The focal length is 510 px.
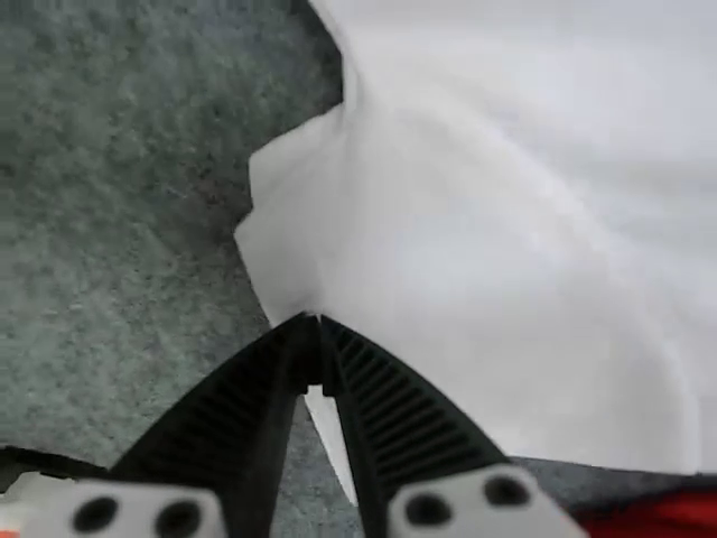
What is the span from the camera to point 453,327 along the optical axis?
13.4cm

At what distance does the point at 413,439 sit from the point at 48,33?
0.11 metres

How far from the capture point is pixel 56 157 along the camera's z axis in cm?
12.2

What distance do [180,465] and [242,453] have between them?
10 mm

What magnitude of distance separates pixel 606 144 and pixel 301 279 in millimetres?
75

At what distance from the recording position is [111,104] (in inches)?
4.42

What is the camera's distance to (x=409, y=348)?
0.14m

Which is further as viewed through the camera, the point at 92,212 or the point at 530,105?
the point at 92,212

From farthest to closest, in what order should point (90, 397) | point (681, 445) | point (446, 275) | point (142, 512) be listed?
point (90, 397)
point (681, 445)
point (446, 275)
point (142, 512)

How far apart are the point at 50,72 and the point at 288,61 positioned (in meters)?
0.05

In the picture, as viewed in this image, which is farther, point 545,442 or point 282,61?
point 545,442

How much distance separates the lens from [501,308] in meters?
0.13

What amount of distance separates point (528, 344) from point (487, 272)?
0.03m

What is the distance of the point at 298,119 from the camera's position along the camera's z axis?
0.11 metres

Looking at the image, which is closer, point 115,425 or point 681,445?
point 681,445

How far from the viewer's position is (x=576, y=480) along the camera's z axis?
0.551 ft

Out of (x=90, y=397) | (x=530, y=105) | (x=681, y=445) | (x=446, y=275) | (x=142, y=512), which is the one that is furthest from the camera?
(x=90, y=397)

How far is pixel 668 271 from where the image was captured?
0.12 metres

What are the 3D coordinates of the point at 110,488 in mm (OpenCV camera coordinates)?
(-36, 33, 76)

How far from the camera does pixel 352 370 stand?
112 millimetres

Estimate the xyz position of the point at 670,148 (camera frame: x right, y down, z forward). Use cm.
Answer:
(6.3, -2.3, 10.2)

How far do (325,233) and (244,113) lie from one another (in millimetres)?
33

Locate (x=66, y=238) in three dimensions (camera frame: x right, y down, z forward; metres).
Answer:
(-0.076, -0.007, 0.136)
